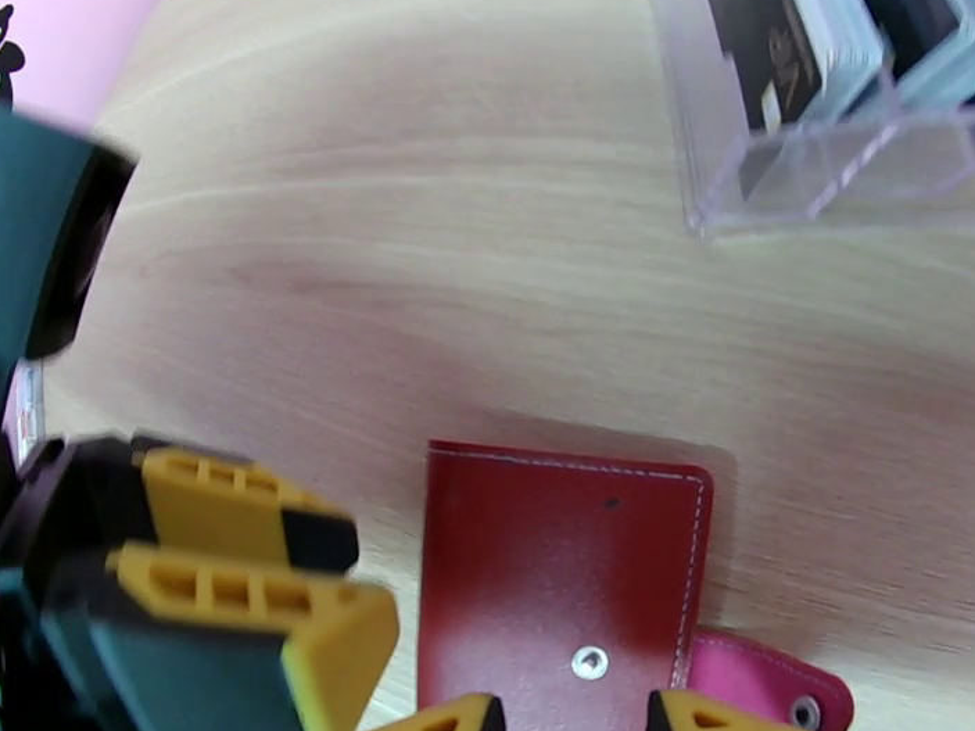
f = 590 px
Operator: The cards near [896, 40] lands on which side, left or right, if the image is flipped top-to-bottom?
Robot: right
Operator: If a grasp were aimed at the exact centre of this view, on which side of the gripper would the cards near [896, 40] be, right or left?
Robot: right
